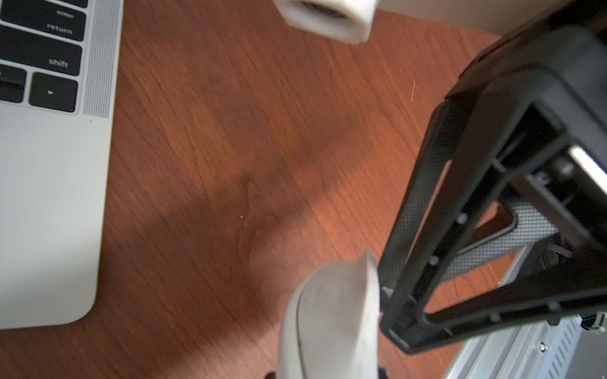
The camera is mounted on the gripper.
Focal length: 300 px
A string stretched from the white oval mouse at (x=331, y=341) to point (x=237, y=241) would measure 0.117 m.
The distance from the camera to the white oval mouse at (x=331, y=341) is 0.075 m.
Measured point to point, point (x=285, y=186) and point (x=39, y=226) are 0.124 m apart.
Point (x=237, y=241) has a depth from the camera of 0.182 m.
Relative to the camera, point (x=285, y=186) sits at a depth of 0.204 m.
